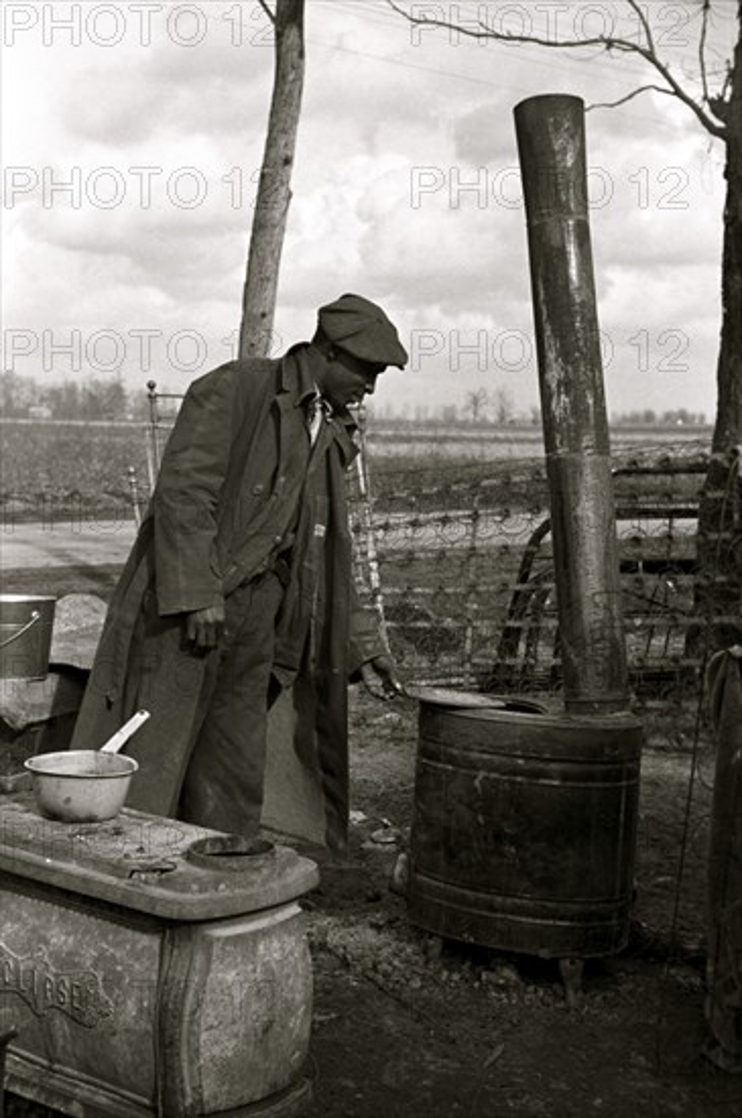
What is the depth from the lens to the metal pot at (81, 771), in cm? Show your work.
Opposite edges: (24, 767), (149, 714)
Physical size across the view ≈ 35.6 cm
Size in pixels = √((149 - 24)² + (767 - 714)²) = 136 px
Focal length ≈ 1290 px
Distance = focal length × physical size / size in pixels = 1290 × 35.6 / 136 = 337.7 cm
